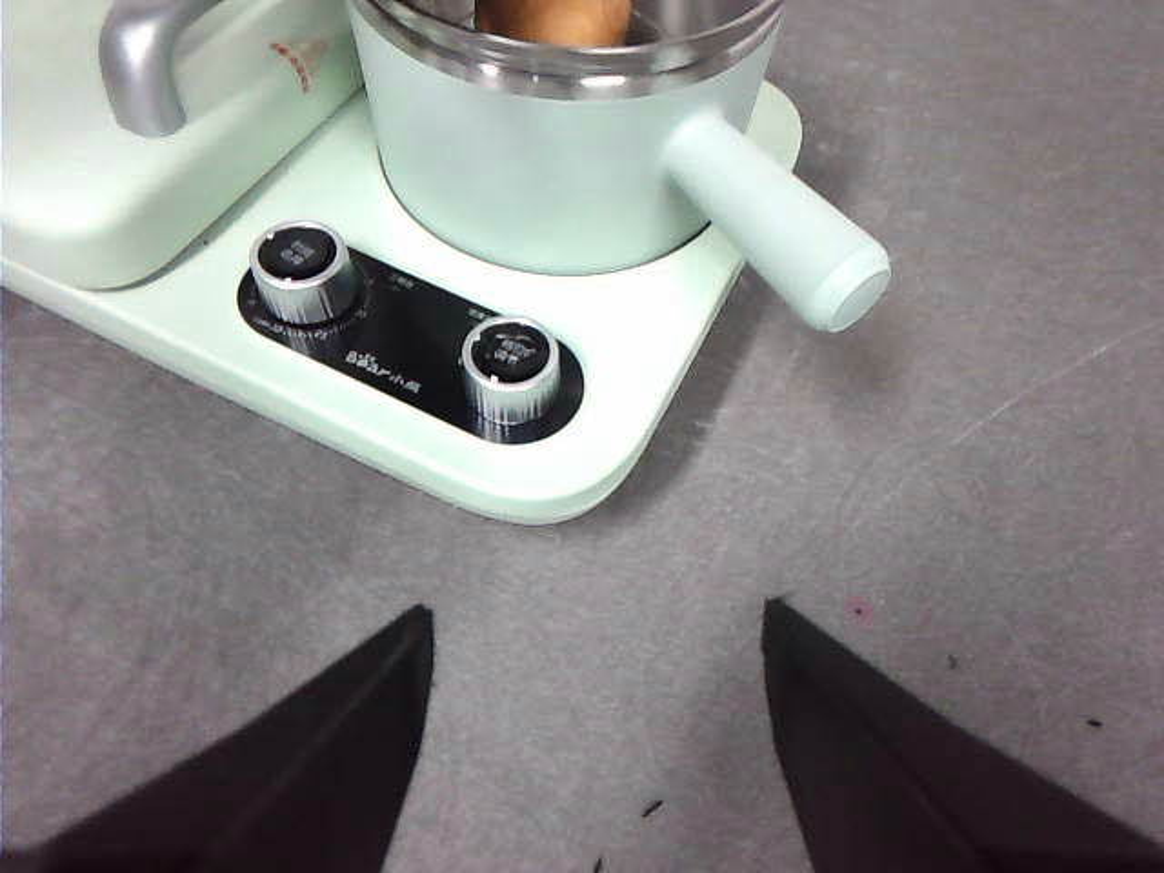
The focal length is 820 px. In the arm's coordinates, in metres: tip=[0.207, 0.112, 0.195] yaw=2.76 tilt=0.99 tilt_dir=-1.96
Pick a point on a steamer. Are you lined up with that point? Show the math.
Steamer: at (546, 164)
Spot straight below the gripper: (590, 842)
Error right in the image ~ -0.017 m
Error up in the image ~ 0.185 m
Image right, in the arm's axes = (cos(yaw), sin(yaw)) = (cos(2.76), sin(2.76)) = (-0.928, 0.372)
Image up, in the arm's axes = (-sin(yaw), cos(yaw)) = (-0.372, -0.928)
Move = error right * image right + error up * image up = -0.017 * (-0.928, 0.372) + 0.185 * (-0.372, -0.928) = (-0.053, -0.178) m
Target = tip + move = (0.207, 0.112) + (-0.053, -0.178) = (0.154, -0.066) m
Distance to move = sqrt((-0.053)**2 + (-0.178)**2) = 0.186 m
Lined up (within 0.02 m)? 0.186 >= 0.02, so no
